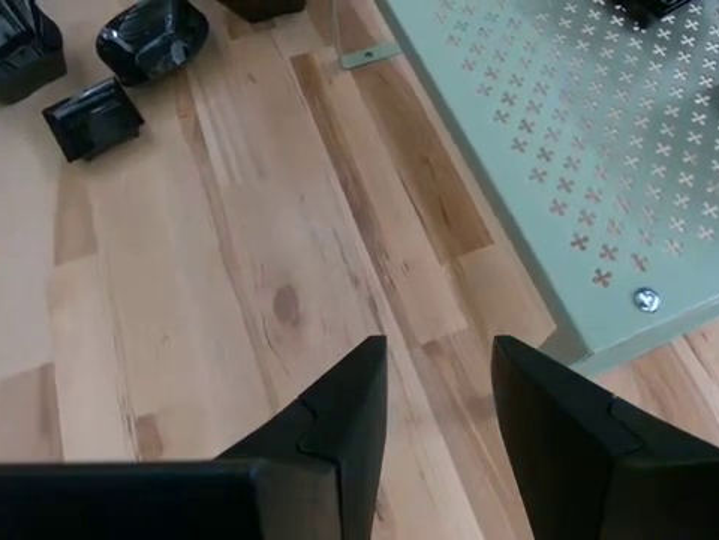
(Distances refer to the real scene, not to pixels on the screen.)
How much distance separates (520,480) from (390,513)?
8.74 inches

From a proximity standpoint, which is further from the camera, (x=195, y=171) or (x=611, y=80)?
(x=195, y=171)

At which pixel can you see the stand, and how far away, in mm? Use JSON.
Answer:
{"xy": [631, 135], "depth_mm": 194}

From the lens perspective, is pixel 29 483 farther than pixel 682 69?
No

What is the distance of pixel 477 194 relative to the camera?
361 mm

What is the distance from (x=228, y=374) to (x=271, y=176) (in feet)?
0.504

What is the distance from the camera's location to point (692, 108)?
0.197 metres

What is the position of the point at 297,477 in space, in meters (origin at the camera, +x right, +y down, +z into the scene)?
(-0.005, 0.019, 0.044)

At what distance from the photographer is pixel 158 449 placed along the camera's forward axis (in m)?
0.306

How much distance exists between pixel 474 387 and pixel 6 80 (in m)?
0.439

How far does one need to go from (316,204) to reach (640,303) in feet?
0.821

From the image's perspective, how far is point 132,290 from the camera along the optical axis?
352 millimetres

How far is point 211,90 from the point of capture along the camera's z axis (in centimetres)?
42.1

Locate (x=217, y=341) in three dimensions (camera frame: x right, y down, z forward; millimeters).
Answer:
(-93, 47, 331)

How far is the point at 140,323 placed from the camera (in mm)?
341

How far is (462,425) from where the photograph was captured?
29.7 centimetres

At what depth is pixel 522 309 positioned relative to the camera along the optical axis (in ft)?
1.061

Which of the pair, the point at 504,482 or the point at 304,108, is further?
the point at 304,108
